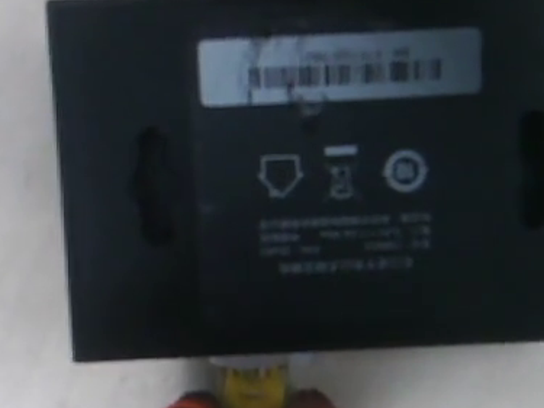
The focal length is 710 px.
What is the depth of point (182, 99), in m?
0.09
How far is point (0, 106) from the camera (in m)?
0.13
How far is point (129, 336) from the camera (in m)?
0.09
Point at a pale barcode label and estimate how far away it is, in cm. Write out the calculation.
Location: (344, 67)
Endpoints: (199, 74), (480, 61)
Apparent size = sqrt((480 - 199)^2 + (74 - 61)^2) = 281 px
Actual size ≈ 3.5 cm
Distance from the camera = focal length * actual size / apparent size = 710 * 3.5 / 281 = 8.8 cm
